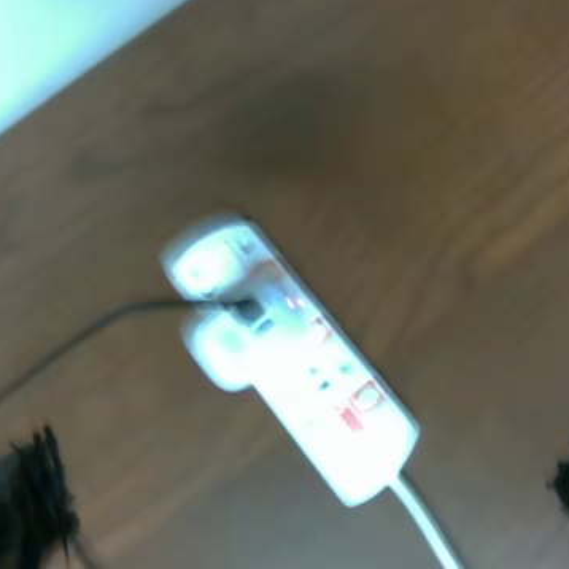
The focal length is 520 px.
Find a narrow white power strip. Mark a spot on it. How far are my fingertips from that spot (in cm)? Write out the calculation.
Where the fingertips would meet: pixel (294, 470), depth ≈ 9.5 cm
Narrow white power strip: pixel (270, 345), depth ≈ 32.2 cm
Forward = object depth - fingertip depth = 32.2 - 9.5 = 22.7 cm
Right of the fingertips ≈ -1.5 cm
Down from the fingertips ≈ 0.6 cm
Total distance = √(forward² + right² + down²) = √(22.7² + (-1.5)² + 0.6²) = 22.8 cm
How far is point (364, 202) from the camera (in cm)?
40.0
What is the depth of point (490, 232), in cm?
38.2
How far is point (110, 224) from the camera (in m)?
0.418
